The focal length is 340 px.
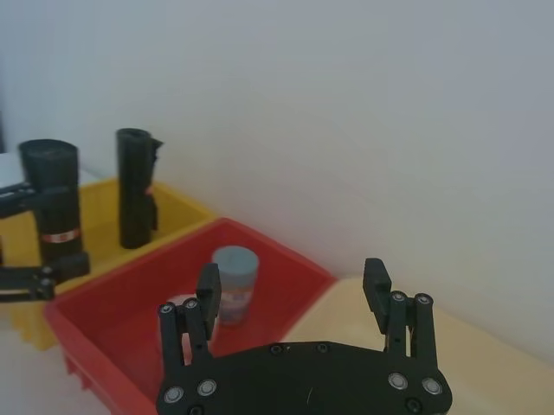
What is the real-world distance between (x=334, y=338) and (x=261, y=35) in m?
0.361

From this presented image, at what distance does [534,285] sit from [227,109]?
0.394 meters

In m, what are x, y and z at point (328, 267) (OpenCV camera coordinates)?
(0.064, 0.078, 0.438)

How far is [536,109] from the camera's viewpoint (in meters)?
0.274

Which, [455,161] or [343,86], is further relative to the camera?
[343,86]

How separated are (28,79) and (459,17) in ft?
2.440

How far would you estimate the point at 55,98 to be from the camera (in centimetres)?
62.8

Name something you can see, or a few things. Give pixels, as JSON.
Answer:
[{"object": "garbage bag", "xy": [51, 207]}]

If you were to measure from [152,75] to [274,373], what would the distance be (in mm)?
494

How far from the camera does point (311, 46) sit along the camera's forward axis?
0.361m

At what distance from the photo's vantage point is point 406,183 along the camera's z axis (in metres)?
0.354

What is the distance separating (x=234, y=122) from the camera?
450 millimetres

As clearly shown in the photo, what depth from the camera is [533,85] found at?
27.0 centimetres

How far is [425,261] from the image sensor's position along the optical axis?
0.369 meters

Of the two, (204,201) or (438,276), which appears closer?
(438,276)

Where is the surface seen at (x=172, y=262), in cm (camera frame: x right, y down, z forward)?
(-12.1, 6.3, 38.8)

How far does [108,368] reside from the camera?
0.246m

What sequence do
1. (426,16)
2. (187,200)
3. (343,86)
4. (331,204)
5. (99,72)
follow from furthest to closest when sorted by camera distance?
(99,72), (187,200), (331,204), (343,86), (426,16)
